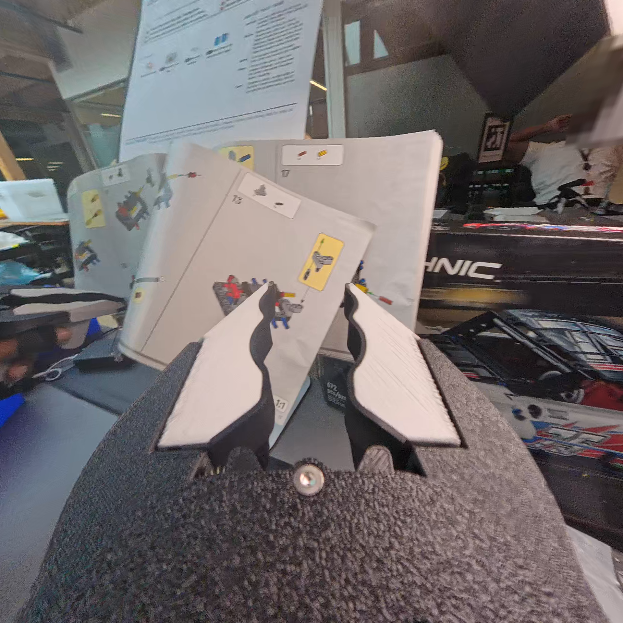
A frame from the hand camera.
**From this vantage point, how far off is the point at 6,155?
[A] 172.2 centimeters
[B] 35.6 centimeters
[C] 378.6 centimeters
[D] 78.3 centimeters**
[C] 378.6 centimeters

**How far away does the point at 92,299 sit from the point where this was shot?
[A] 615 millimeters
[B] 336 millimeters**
[B] 336 millimeters

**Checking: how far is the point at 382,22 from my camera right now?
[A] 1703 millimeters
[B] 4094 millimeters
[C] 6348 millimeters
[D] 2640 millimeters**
[D] 2640 millimeters

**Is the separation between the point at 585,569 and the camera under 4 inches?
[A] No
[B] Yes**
[A] No

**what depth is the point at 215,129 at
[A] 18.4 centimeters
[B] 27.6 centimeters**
[B] 27.6 centimeters

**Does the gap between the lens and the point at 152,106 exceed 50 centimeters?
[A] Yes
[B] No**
[B] No

